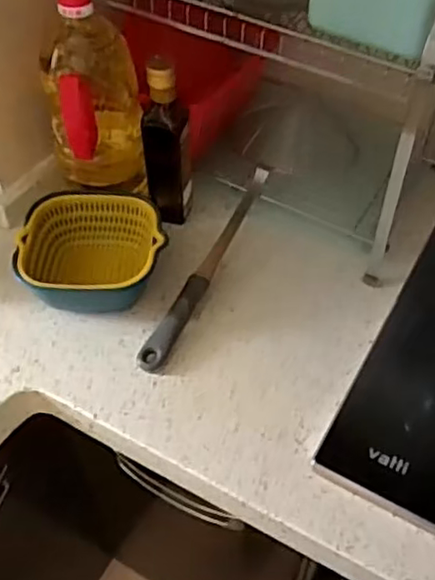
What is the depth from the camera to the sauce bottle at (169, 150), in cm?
77.7
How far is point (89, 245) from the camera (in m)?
0.732
